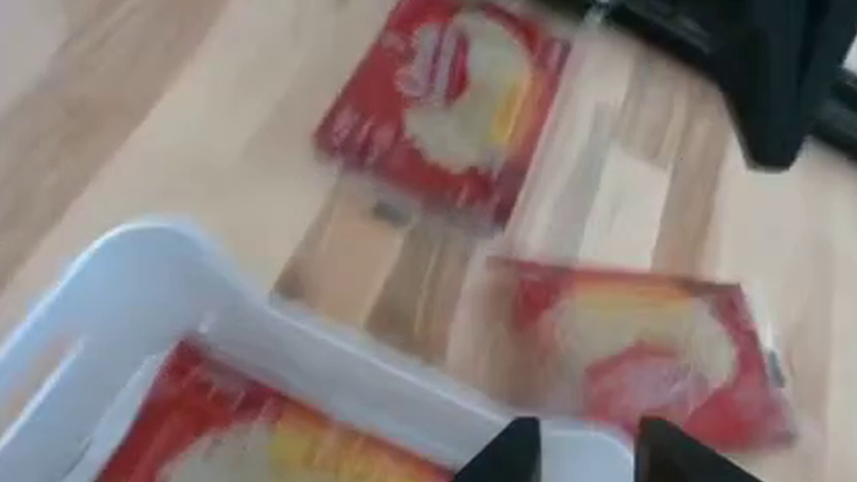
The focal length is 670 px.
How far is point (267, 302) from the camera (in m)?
0.242
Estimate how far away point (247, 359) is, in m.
0.260
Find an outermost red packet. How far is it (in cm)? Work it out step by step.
Pixel: (439, 113)
Edges: (358, 66), (538, 135)
Apparent size = sqrt((538 - 358)^2 + (135 - 66)^2) = 193 px
True size: about 10.4 cm
Distance from the camera = focal length * true size / apparent size = 670 * 10.4 / 193 = 36.1 cm
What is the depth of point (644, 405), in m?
0.345
